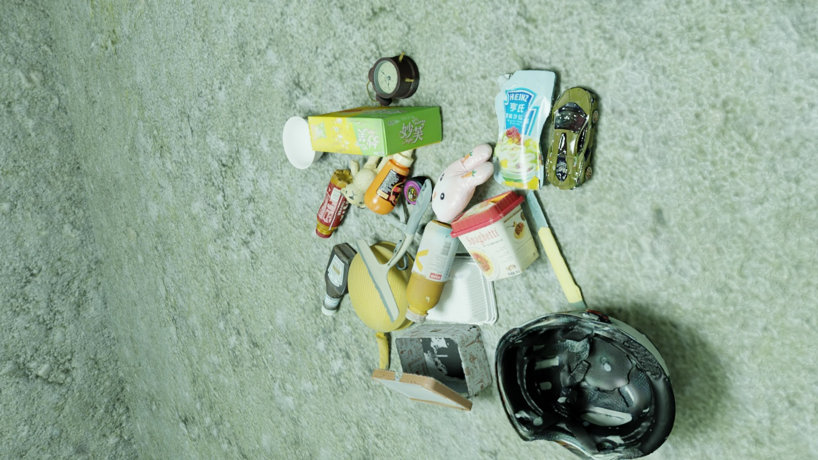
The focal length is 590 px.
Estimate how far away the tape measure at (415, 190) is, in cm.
115.2
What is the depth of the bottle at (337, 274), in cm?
139.8
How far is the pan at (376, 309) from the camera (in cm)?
131.0
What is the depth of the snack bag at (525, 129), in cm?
96.5
